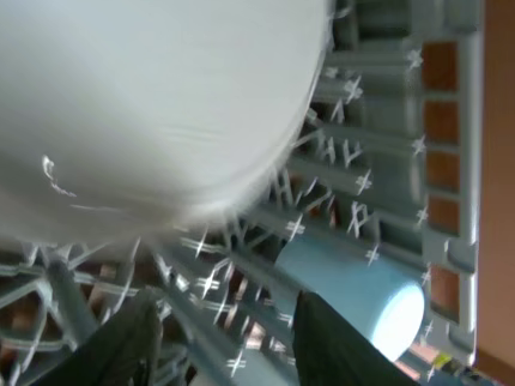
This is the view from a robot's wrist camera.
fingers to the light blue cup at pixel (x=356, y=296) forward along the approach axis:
11.8 centimeters.
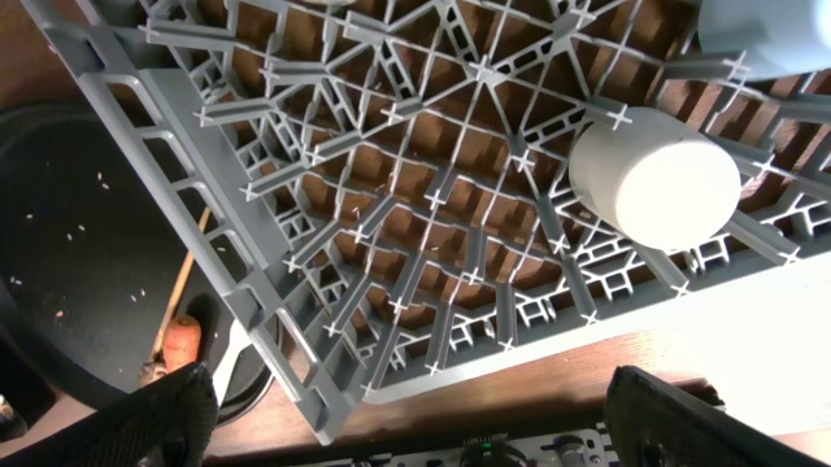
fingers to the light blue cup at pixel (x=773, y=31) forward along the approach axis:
14.7 centimeters.
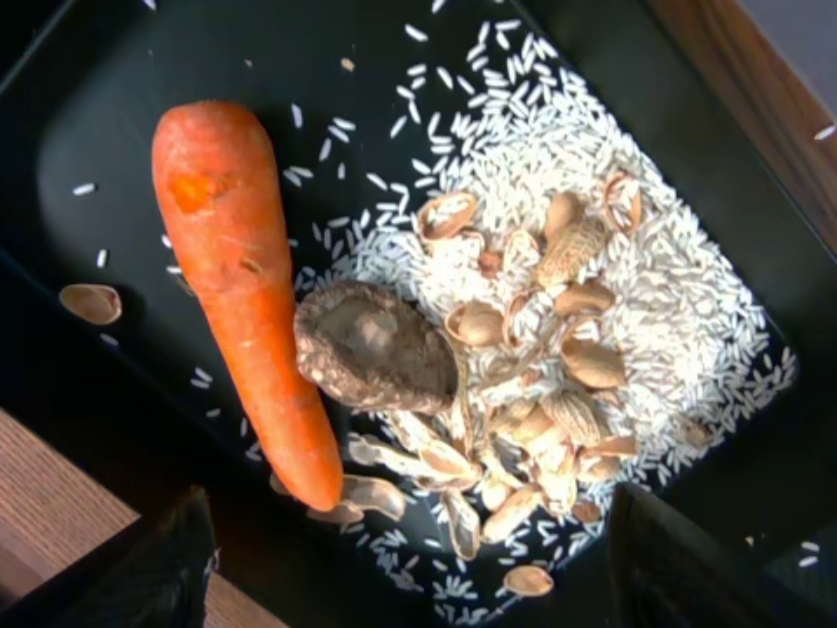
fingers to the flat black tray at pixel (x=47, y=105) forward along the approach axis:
10.5 centimeters.
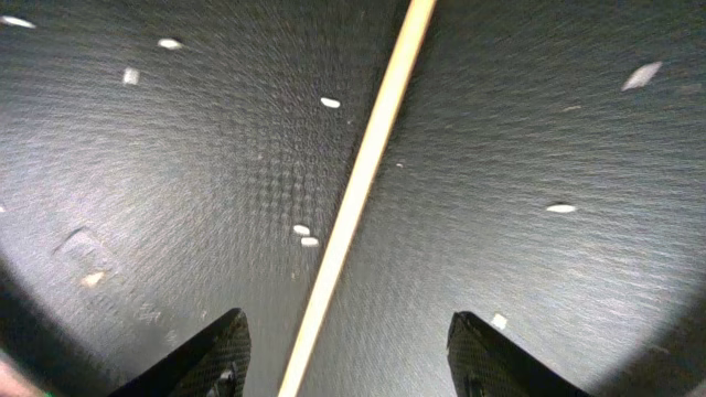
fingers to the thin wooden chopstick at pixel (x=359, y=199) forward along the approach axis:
5.9 centimeters.
